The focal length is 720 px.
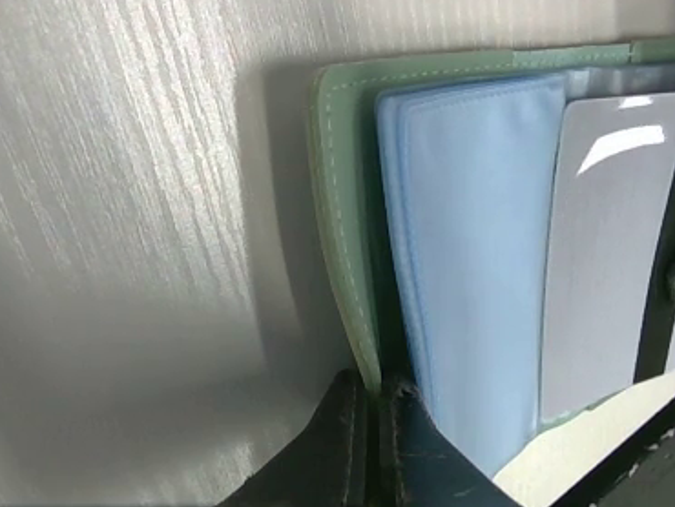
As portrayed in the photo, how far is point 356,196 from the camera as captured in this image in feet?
0.423

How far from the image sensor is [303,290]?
0.137 metres

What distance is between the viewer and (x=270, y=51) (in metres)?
0.121

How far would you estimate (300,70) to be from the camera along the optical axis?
0.411ft

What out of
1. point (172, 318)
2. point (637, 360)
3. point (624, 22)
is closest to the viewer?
point (172, 318)

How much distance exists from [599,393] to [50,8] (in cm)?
16.5

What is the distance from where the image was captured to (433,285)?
0.138 meters

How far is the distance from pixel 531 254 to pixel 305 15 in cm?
7.3

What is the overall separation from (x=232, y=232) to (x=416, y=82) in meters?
0.044

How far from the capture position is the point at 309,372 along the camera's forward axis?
0.143 meters

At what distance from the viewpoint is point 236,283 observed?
0.419 ft

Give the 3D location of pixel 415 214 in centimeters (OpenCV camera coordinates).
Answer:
(1.4, -0.7, 13.0)

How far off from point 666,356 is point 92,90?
0.181 m

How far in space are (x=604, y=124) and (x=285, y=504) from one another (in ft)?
0.397

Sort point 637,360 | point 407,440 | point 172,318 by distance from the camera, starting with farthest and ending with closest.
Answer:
1. point 637,360
2. point 172,318
3. point 407,440

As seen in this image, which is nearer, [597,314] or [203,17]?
[203,17]

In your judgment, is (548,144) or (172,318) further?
(548,144)

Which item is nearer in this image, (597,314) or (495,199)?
(495,199)

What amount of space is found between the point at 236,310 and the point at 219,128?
32mm

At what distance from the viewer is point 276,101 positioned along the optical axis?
12.4cm

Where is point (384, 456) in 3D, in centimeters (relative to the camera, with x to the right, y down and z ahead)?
(0.6, 2.8, 9.7)

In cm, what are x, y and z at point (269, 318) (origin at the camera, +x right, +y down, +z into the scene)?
(-1.3, 1.2, 13.4)

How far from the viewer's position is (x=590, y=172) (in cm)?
16.3
